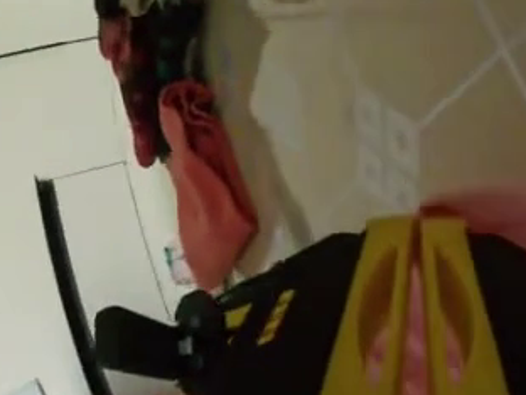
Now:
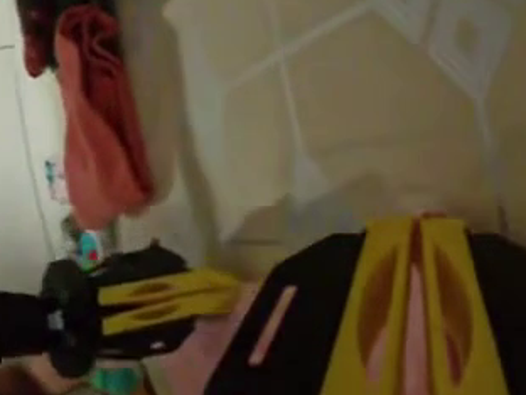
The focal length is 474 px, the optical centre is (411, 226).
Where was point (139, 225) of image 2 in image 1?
[250, 265]
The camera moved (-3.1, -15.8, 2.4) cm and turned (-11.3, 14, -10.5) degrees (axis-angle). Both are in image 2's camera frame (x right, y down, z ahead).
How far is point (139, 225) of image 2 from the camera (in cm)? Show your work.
Match in image 1: (250, 265)
Lens distortion: too large to triangulate
Depth ≈ 72.0 cm
